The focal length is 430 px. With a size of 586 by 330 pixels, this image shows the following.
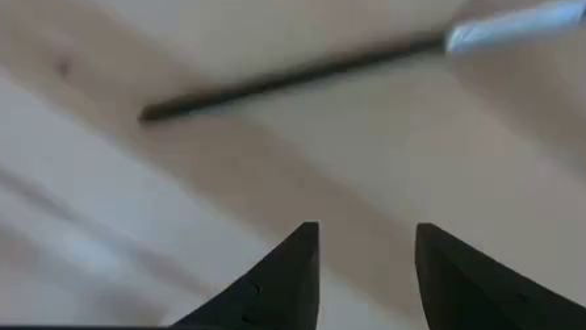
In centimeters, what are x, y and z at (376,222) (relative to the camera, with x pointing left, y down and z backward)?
(-3.2, 2.2, -16.1)

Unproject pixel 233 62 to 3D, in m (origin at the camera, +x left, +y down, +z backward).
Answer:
(0.019, -0.034, -0.141)

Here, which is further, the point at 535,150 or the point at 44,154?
the point at 44,154

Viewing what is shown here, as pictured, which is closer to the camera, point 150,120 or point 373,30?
point 373,30

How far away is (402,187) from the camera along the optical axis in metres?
0.153

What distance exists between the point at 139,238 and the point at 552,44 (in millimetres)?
166

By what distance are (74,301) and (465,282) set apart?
7.20 inches

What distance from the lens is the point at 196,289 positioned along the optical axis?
186 mm

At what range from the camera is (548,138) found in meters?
0.138

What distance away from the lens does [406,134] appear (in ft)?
0.474

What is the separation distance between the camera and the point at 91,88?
15.1 centimetres

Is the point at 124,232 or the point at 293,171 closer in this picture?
the point at 293,171

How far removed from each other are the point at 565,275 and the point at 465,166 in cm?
6.6

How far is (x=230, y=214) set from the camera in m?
0.167

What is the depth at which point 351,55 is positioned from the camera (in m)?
0.135

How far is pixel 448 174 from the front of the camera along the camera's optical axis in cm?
14.9

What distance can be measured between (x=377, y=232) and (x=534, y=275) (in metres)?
0.066
